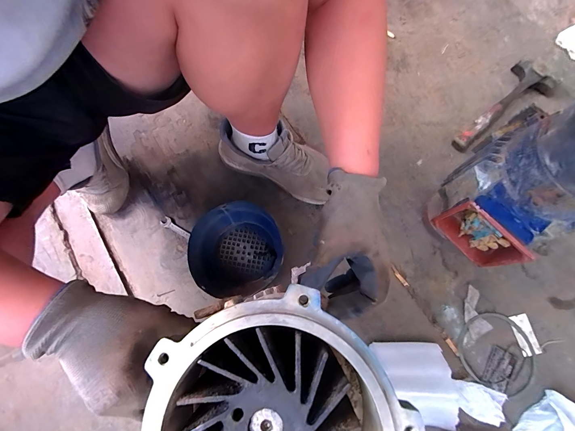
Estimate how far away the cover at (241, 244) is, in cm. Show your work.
Opposite edges: (235, 200), (235, 296)
Physical size parallel to the image plane: about 20.7 cm
Size in pixels = 296 - 200 = 96 px
Focal length: about 270 px
Depth = focal length * physical size / size in pixels = 270 * 20.7 / 96 = 58.2 cm
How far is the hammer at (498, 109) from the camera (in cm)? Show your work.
Opposite edges: (451, 145), (552, 78)
Physical size parallel to the image plane: about 31.2 cm
Size in pixels = sqrt((552 - 451)^2 + (145 - 78)^2) = 121 px
Depth = focal length * physical size / size in pixels = 270 * 31.2 / 121 = 69.6 cm
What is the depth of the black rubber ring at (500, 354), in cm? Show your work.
Opposite edges: (499, 313), (499, 392)
Physical size parallel to the image plane: about 16.4 cm
Size in pixels = 392 - 313 = 79 px
Depth = focal length * physical size / size in pixels = 270 * 16.4 / 79 = 56.1 cm
